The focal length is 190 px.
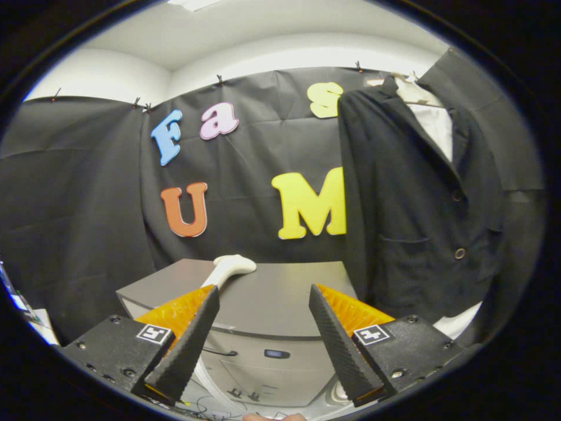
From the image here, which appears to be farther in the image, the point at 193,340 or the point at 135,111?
the point at 135,111

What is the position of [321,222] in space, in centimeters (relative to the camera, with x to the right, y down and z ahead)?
(17.0, 5.6, 76.4)

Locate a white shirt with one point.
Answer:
[437,126]

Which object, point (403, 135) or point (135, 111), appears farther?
point (135, 111)

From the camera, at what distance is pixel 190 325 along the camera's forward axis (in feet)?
0.245

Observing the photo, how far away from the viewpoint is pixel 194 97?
0.822 m

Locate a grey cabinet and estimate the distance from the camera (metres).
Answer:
[287, 293], 0.354 metres

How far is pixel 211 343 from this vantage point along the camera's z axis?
221mm

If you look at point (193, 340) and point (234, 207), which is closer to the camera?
point (193, 340)

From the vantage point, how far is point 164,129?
84.2 centimetres

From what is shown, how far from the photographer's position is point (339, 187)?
28.82 inches

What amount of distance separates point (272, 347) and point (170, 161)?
102.1 cm

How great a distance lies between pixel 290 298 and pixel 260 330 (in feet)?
0.380

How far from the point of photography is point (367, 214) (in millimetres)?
337

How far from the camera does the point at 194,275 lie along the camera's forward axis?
0.437m

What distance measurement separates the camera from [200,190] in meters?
0.842

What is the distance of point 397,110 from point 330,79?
71.1 centimetres

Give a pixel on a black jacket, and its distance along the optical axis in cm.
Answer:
[410,198], 26.9 cm

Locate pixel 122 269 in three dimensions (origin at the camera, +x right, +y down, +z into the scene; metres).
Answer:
(-0.820, 0.351, 0.669)

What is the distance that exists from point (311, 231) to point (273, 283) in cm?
41.0
